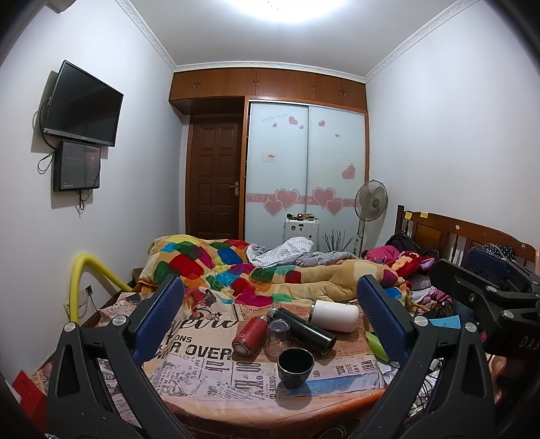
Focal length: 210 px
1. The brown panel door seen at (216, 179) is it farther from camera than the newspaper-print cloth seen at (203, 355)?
Yes.
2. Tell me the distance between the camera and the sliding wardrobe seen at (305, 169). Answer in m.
2.38 m.
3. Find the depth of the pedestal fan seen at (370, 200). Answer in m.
1.91 m.
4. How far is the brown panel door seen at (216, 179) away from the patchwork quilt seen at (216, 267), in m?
2.05 m.
